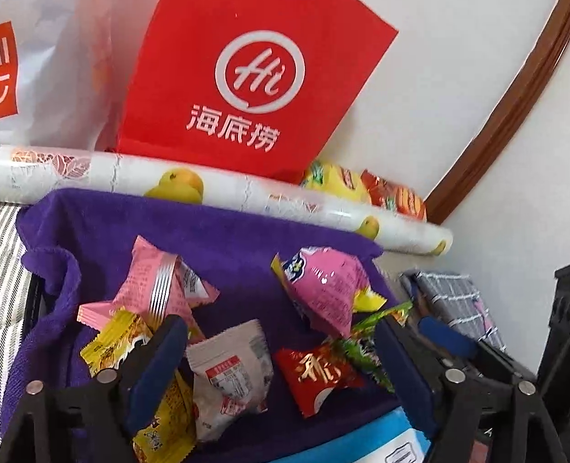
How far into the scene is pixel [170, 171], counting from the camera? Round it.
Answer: Roughly 22cm
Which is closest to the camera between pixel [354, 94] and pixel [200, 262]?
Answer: Pixel [200, 262]
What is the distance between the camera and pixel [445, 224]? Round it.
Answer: Roughly 66cm
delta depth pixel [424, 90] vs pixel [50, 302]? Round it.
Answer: Roughly 30cm
